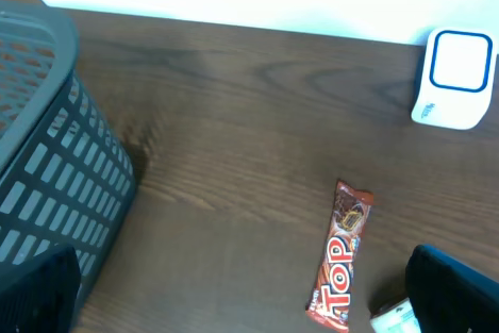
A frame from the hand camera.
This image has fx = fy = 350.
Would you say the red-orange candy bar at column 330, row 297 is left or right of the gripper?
right
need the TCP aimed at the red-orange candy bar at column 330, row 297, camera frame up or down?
down
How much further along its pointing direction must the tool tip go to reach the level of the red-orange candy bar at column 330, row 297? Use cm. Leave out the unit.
21.9
